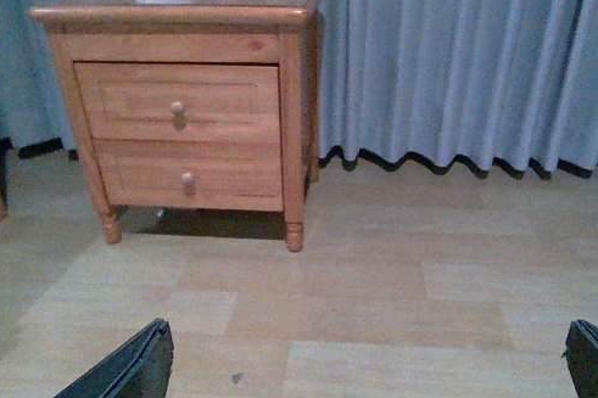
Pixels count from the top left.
Q: If this photo were cut into a left photo and a right photo, which one, left or right, would the drawer at (133, 101) mostly fit into?
A: Left
Q: If the drawer at (133, 101) slid sideways at a constant speed, which way, right or left, would get it out of the photo later?
A: Right
